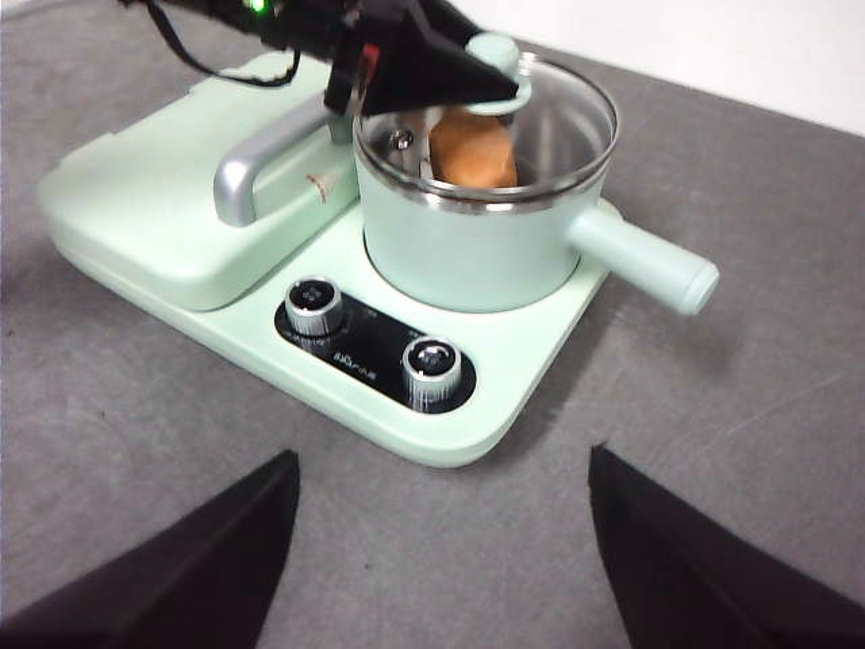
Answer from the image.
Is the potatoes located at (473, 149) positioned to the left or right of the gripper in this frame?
Right
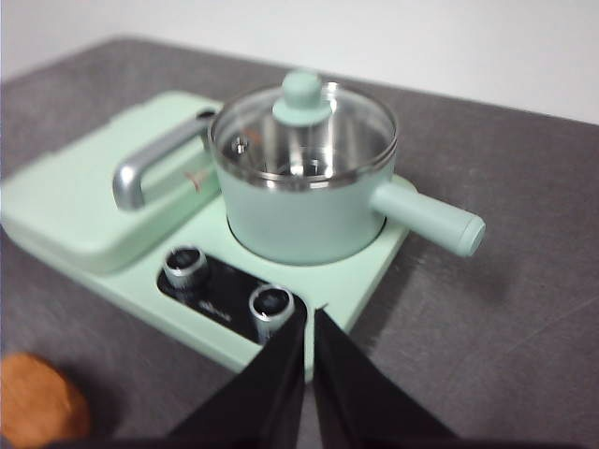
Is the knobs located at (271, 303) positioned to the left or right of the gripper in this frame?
Left
